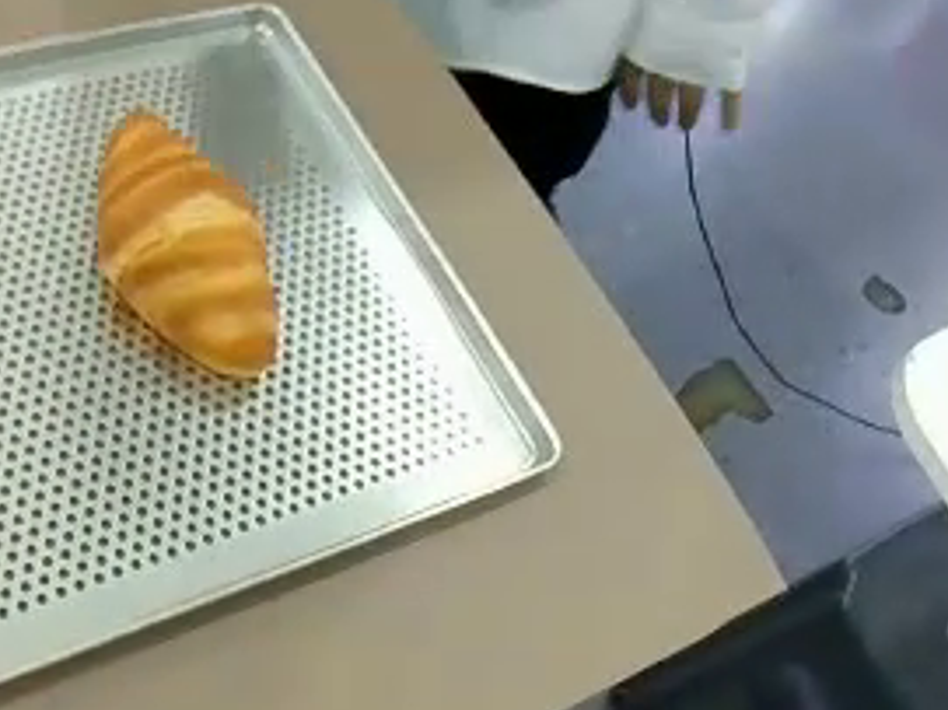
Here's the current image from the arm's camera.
- depth reading for the croissant: 53.5 centimeters
- the croissant physical width: 7.3 centimeters
